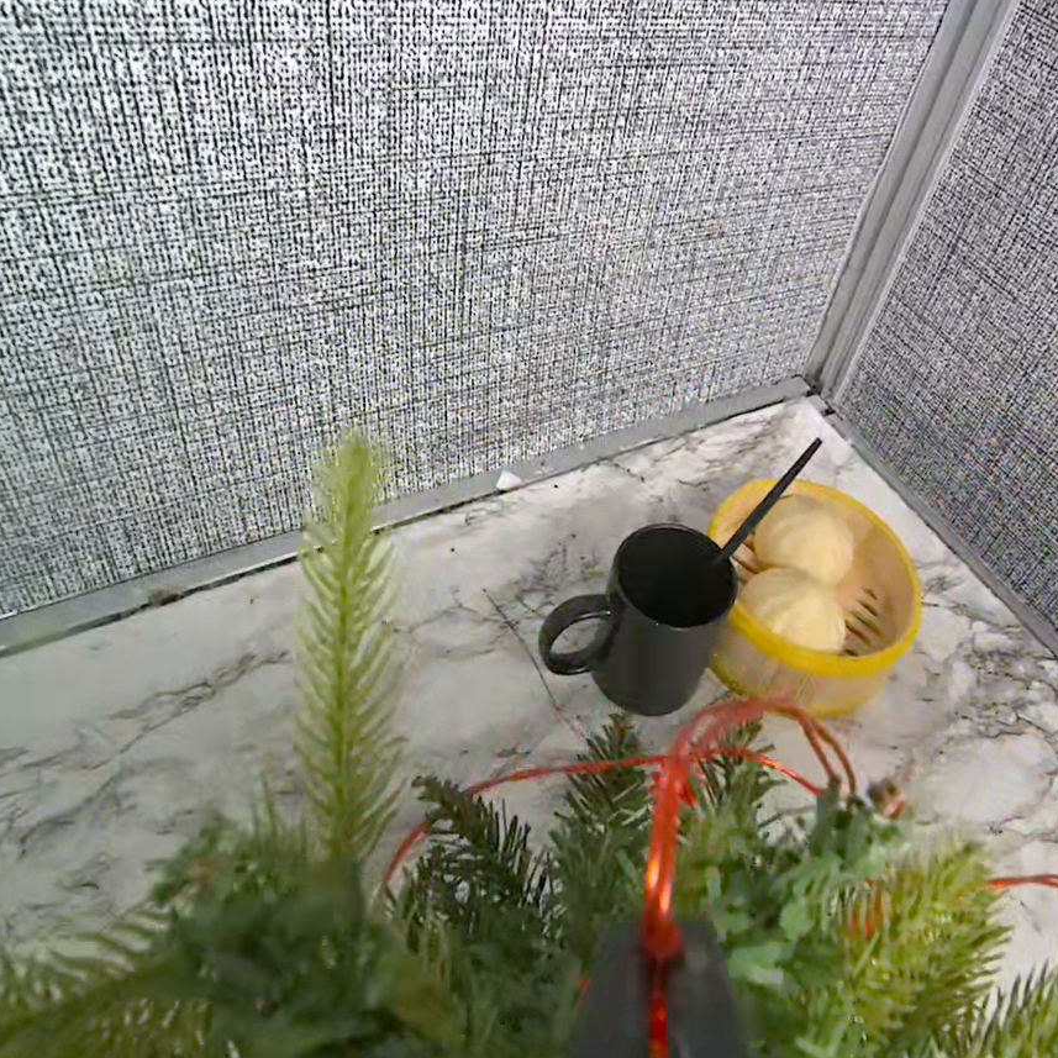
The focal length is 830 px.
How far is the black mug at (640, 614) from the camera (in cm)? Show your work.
Real size ≈ 11.4 cm
Endpoints: (601, 691), (685, 527)
Size in pixels = sqrt((685 - 601)^2 + (691 - 527)^2) = 184 px
Depth = focal length * real size / size in pixels = 830 * 11.4 / 184 = 51.4 cm
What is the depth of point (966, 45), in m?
0.671
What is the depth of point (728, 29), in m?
0.566
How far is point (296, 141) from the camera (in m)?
0.456
